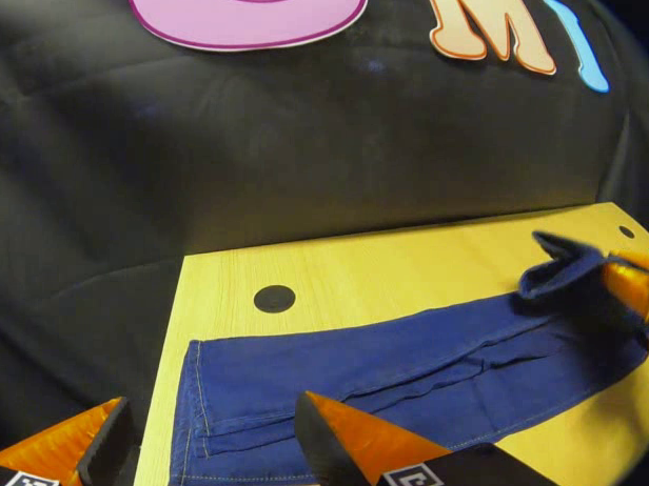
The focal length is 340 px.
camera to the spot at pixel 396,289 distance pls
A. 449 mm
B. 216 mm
A. 449 mm
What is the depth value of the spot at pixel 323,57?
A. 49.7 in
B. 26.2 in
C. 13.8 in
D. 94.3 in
C. 13.8 in
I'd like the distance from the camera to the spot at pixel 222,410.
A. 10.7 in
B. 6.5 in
A. 10.7 in
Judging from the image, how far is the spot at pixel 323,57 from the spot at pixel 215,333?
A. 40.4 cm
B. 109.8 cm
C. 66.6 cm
A. 40.4 cm
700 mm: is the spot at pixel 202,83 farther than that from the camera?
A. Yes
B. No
B. No
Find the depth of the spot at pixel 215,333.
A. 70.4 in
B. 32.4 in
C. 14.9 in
C. 14.9 in
